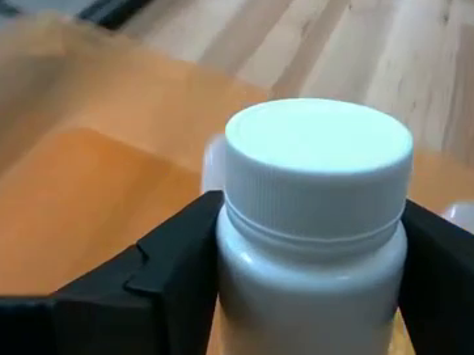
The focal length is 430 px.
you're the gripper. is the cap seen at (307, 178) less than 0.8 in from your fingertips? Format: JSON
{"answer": false}

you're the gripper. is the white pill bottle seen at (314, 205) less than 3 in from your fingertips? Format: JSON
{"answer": true}

